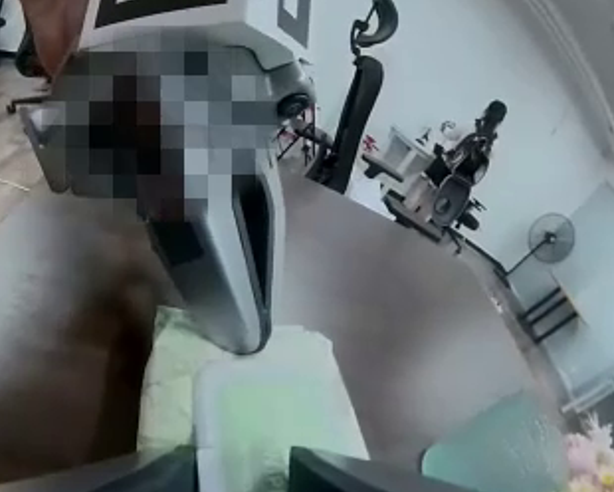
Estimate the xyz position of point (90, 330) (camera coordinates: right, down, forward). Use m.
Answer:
(-0.131, 0.048, 0.145)

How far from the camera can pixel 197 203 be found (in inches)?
4.03

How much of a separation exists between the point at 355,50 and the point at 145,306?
46.48 inches

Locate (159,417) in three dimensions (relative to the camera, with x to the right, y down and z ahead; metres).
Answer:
(-0.062, 0.074, 0.105)

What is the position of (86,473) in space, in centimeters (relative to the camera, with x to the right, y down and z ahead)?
(-5.6, 5.9, 5.0)

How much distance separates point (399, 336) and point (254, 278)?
24.6cm

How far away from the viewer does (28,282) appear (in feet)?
0.46

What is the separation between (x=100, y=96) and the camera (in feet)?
0.28

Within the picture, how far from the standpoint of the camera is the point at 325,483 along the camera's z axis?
0.07m

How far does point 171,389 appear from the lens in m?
0.12

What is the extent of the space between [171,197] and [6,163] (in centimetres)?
203.7

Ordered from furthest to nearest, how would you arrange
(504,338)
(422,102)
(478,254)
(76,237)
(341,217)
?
(478,254), (422,102), (504,338), (341,217), (76,237)

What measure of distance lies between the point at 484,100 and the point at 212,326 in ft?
14.70

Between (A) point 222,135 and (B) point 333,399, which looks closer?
(A) point 222,135

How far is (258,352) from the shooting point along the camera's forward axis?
0.14 metres

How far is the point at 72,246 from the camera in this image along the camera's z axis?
0.18m

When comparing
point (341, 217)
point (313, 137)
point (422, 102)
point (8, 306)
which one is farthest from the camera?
point (422, 102)

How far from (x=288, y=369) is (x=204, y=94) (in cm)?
12.7

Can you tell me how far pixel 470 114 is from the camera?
360.6cm

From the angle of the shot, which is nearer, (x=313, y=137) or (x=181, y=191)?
(x=181, y=191)

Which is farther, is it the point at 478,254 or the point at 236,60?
the point at 478,254

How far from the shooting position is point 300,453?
0.09m
